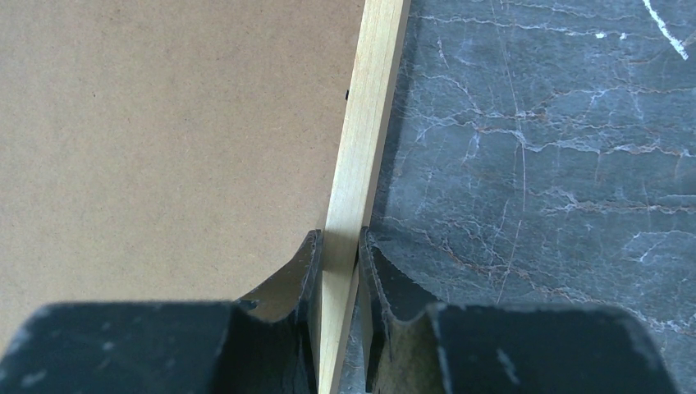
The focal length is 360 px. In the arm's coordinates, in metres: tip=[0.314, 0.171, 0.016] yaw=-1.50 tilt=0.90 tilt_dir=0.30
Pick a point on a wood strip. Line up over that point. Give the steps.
Wood strip: pixel (359, 160)
Where the gripper would land: (342, 238)
Error right in the picture ≈ 0.007 m
Error up in the picture ≈ 0.033 m
Picture right, in the arm's axes = (cos(yaw), sin(yaw)) = (cos(-1.50), sin(-1.50)) = (0.071, -0.997)
Picture up, in the arm's axes = (-sin(yaw), cos(yaw)) = (0.997, 0.071)
Move = error right × picture right + error up × picture up = 0.007 × (0.071, -0.997) + 0.033 × (0.997, 0.071) = (0.033, -0.005) m
Goal = tip + move = (0.314, 0.171) + (0.033, -0.005) = (0.347, 0.166) m
Length of the move = √(0.033² + (-0.005)²) = 0.033 m
Already lined up (within 0.02 m)? 0.033 ≥ 0.02, so no
